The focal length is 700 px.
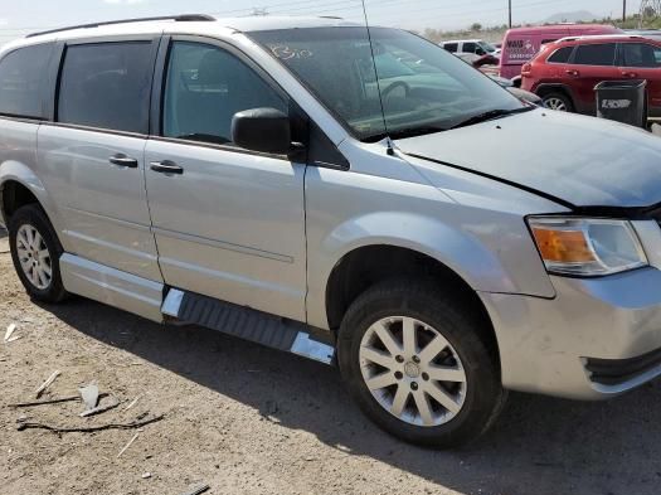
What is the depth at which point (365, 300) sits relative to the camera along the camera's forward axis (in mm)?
3034

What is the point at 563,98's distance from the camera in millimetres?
12230

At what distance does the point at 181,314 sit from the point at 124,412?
58 cm

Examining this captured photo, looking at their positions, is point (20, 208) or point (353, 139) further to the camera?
point (20, 208)

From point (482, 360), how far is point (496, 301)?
0.90 ft

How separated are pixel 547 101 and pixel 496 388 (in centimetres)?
1051

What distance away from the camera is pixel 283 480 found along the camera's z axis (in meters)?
2.98

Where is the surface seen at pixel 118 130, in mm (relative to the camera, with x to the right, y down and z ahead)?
(-1200, -665, 4000)

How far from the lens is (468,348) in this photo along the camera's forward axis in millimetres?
2771

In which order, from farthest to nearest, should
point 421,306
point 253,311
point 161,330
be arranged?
point 161,330
point 253,311
point 421,306

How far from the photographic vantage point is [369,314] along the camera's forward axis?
3.03 m

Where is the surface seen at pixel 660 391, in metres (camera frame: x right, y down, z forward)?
(1.59, 0.69, 3.40)

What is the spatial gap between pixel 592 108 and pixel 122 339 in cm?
976

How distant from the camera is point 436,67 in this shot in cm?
398

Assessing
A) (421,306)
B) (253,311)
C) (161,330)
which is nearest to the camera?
(421,306)

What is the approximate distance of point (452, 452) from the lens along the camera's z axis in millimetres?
3055

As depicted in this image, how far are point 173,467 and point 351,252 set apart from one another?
1.23 m

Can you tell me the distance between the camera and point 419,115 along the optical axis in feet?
11.2

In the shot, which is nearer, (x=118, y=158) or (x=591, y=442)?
(x=591, y=442)

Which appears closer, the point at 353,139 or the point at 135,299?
the point at 353,139

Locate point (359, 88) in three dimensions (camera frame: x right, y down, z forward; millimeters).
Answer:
(141, -770, 3401)

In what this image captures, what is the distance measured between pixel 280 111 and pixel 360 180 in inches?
21.0

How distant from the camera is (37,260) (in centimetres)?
498
